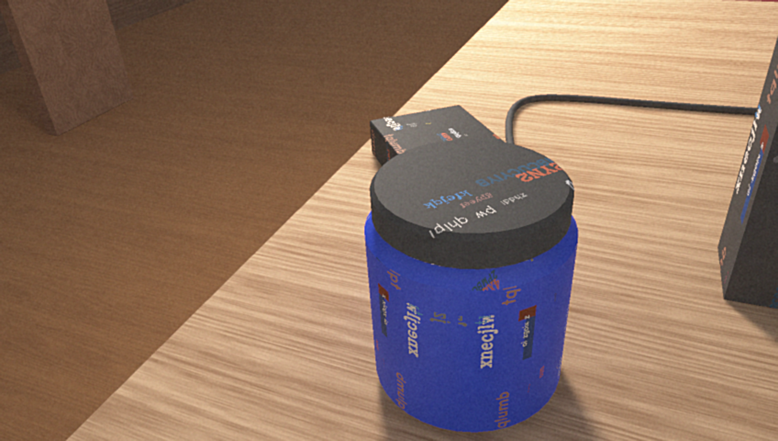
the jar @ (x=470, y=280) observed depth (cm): 20.9
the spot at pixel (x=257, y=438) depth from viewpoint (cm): 25.7
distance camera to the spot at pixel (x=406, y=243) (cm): 21.3
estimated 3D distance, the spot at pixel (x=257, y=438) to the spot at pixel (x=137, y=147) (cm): 248.3
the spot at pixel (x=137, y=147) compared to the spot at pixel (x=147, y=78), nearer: spot at pixel (x=137, y=147)
